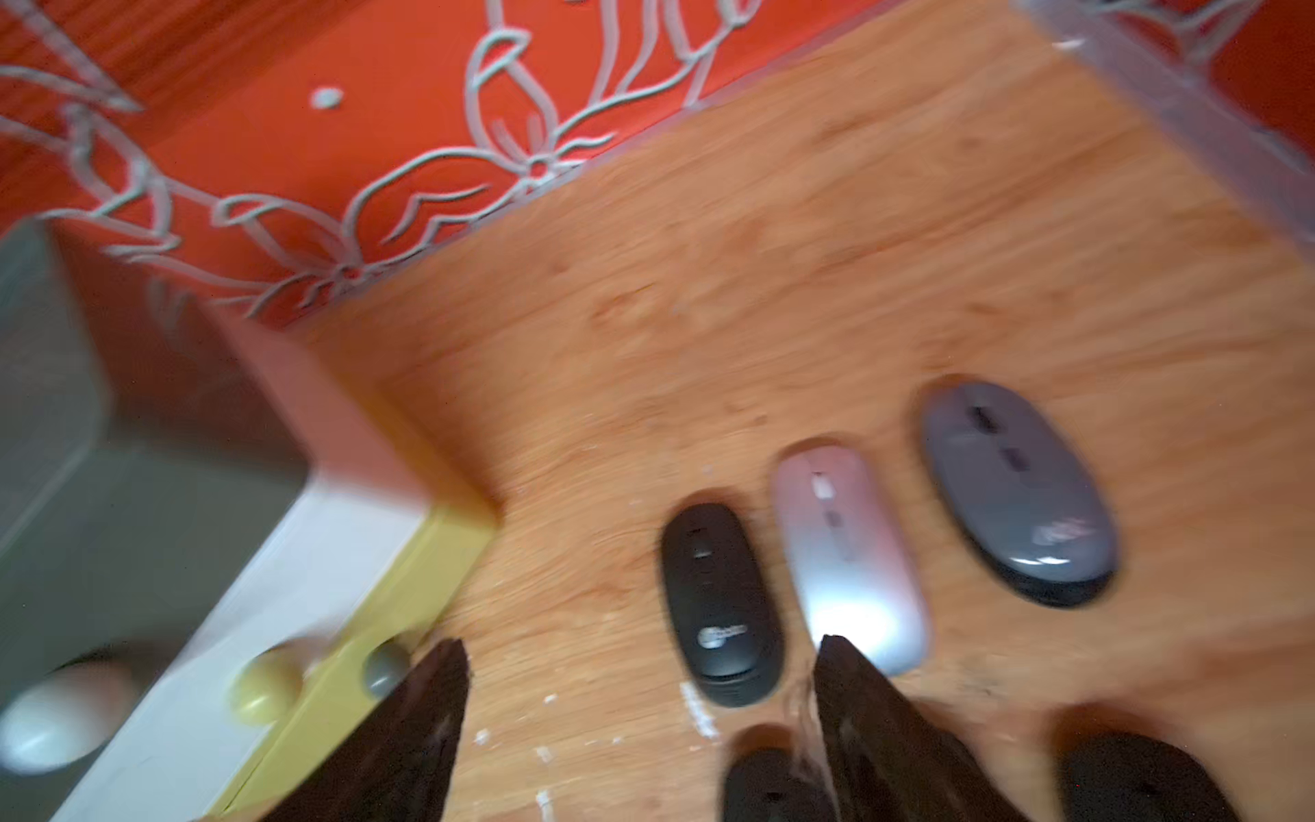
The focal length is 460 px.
If the dark grey mouse seen at (1020, 494) tows the black mouse seen at (719, 601) behind it, which way is the pair heading in the image, right or left?
Answer: right
If a caption for this image read 'the black mouse seen at (719, 601) is on the right, the dark grey mouse seen at (1020, 494) is on the left', would the caption contain an error?
Answer: yes
